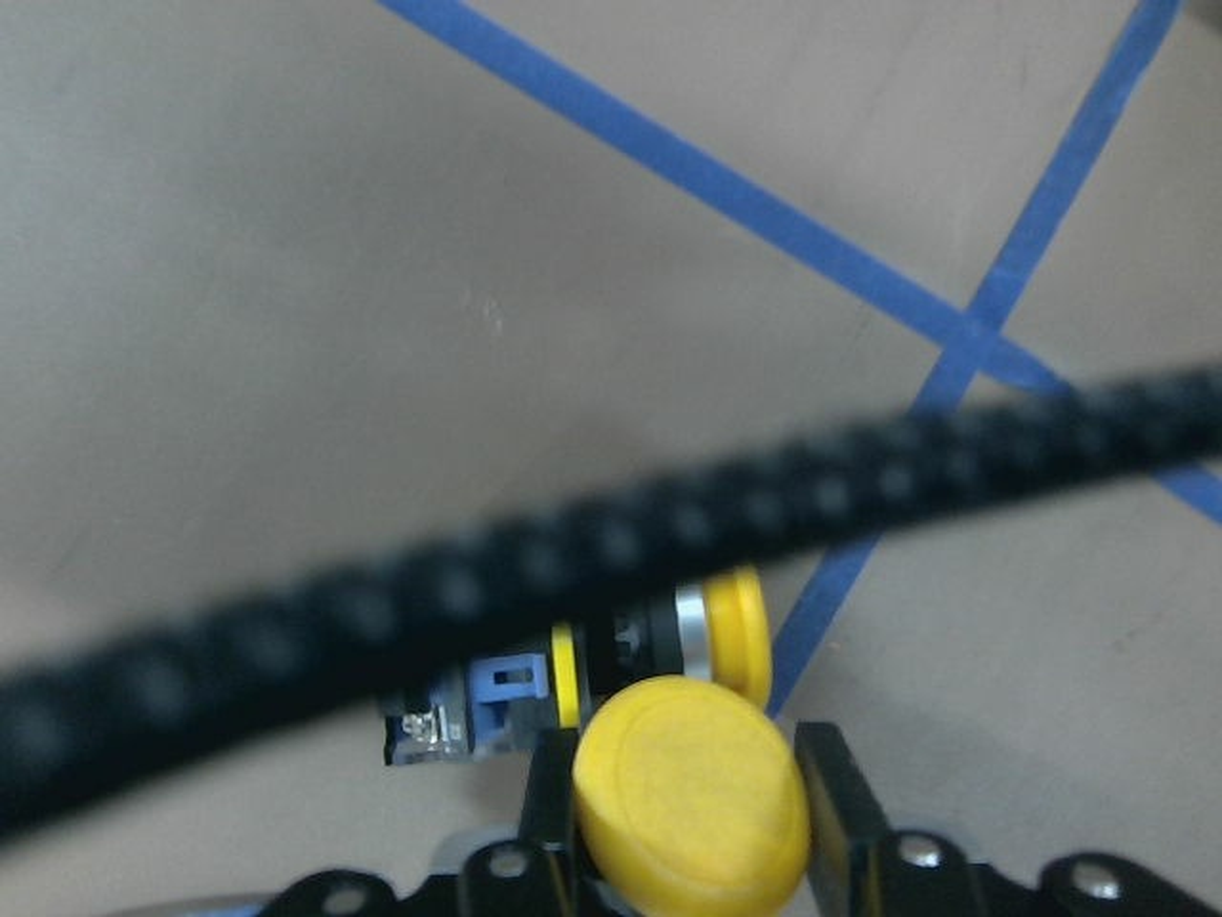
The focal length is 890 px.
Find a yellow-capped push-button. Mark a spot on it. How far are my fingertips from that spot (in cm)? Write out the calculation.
Where the fingertips would meet: pixel (684, 779), depth ≈ 16.0 cm
Yellow-capped push-button: pixel (694, 820), depth ≈ 13.4 cm
Ahead = object depth − fingertip depth = 13.4 − 16.0 = -2.6 cm
Right of the fingertips ≈ -0.1 cm
Down from the fingertips ≈ -0.3 cm
Total distance = √(ahead² + right² + down²) = √((-2.6)² + (-0.1)² + (-0.3)²) = 2.6 cm
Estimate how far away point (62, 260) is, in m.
0.19
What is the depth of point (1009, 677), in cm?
21.7
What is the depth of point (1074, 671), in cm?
21.9
